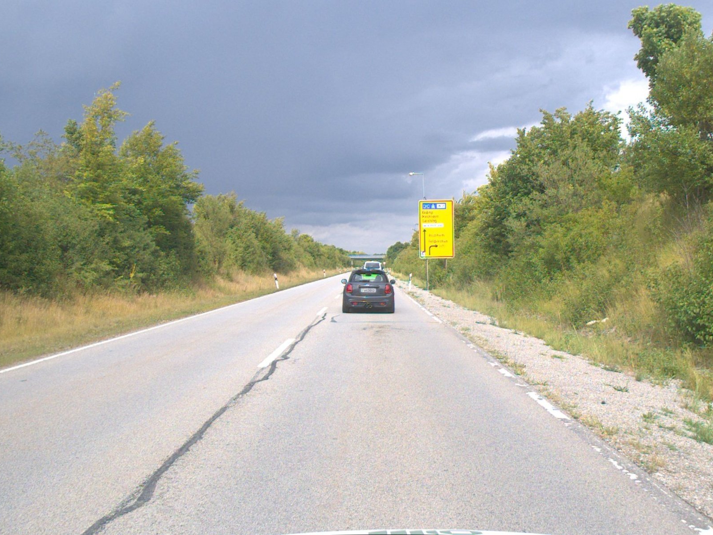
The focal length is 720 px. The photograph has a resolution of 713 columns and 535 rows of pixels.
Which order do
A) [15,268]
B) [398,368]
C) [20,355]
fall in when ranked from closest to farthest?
[398,368], [20,355], [15,268]

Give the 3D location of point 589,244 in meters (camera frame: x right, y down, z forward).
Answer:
(7.86, -0.73, 23.97)

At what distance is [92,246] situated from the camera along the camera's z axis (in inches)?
1035

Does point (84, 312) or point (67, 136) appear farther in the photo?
point (67, 136)

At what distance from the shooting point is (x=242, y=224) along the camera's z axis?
6273cm

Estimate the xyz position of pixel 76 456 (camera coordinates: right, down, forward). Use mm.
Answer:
(-2249, 1453, 5908)

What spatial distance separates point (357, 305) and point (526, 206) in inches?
350

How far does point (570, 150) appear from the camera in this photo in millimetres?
27779

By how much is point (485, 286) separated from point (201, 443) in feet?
105

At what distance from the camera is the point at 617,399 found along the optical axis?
28.8 ft

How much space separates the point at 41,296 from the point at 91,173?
28.6 ft

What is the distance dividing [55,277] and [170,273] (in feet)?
36.8

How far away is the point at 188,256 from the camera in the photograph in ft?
127

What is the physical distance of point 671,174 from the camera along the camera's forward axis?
19344 millimetres

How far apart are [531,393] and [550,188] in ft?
68.8

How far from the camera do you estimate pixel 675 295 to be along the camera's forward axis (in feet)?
43.0

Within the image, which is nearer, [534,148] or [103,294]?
[103,294]

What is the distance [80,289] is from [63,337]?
9.53 m

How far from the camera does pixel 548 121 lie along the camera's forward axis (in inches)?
1372

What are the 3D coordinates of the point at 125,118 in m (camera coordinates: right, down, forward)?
(-9.17, -5.64, 29.04)

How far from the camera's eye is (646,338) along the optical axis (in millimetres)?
14554

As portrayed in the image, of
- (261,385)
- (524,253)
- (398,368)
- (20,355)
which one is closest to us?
(261,385)

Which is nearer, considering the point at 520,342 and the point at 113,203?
the point at 520,342
